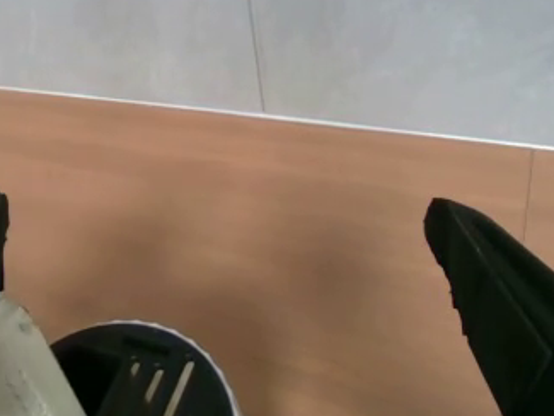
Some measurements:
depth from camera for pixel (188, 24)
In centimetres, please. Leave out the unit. 62.6
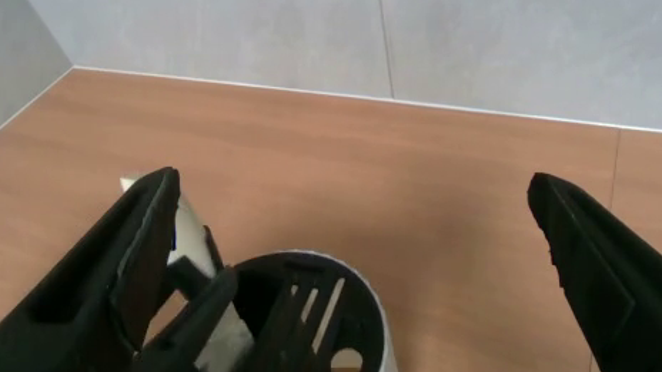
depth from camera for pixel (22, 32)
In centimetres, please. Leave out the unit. 87.2
